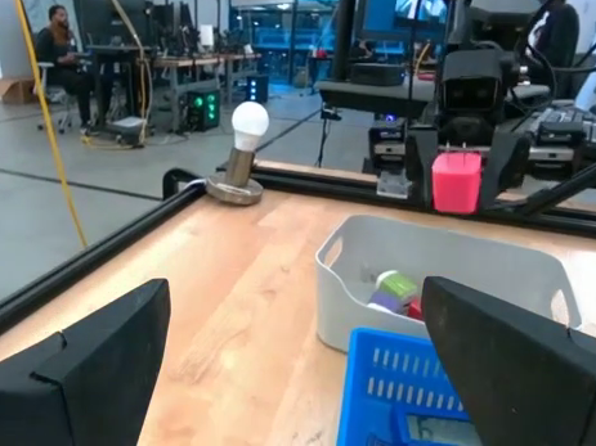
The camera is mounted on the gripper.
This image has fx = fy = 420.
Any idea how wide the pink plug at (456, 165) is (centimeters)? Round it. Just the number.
4
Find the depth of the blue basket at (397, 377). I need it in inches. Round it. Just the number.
12
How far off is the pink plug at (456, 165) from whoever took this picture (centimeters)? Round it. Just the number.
34
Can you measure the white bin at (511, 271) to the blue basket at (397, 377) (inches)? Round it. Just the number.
7
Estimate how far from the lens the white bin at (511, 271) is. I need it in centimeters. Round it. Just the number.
39
